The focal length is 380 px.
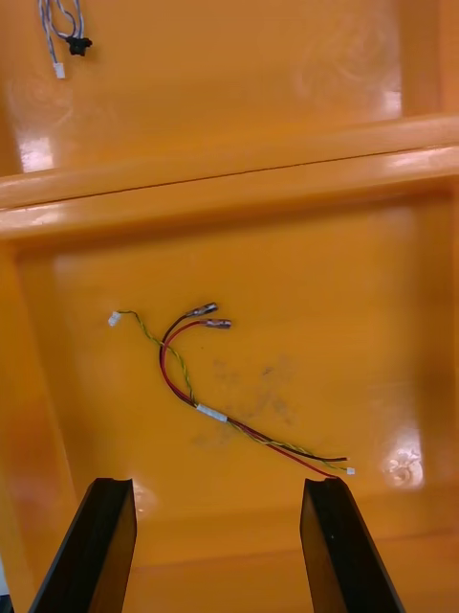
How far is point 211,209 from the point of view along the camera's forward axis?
191mm

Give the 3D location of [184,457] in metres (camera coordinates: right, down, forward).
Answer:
(-0.028, 0.115, 0.286)

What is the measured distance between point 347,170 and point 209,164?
0.068 m

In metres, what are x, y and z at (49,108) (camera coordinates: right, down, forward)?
(-0.110, -0.126, 0.238)

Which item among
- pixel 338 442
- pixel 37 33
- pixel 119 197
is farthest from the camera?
pixel 338 442

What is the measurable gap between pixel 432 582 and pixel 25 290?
0.355 meters

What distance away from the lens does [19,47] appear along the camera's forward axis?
0.231 metres

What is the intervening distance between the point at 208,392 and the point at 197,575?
0.494 ft

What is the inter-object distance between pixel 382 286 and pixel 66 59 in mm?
253

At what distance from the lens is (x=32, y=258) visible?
0.843 ft

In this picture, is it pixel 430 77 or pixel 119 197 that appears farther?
pixel 430 77

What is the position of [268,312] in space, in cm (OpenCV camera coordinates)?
(3.3, 0.5, 26.5)

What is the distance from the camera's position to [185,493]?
29.2 cm

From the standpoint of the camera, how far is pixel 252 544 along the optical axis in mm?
301

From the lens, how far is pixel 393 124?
0.598 ft

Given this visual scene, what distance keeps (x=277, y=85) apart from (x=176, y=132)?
0.231 ft

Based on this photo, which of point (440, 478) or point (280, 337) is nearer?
point (280, 337)

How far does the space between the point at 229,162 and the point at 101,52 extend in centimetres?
12.6

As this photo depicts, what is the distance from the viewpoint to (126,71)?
23.4 centimetres

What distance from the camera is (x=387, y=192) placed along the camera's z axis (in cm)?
23.7

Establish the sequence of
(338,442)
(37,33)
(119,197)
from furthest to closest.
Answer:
1. (338,442)
2. (37,33)
3. (119,197)

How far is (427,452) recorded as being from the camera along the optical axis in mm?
288

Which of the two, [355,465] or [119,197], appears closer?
[119,197]
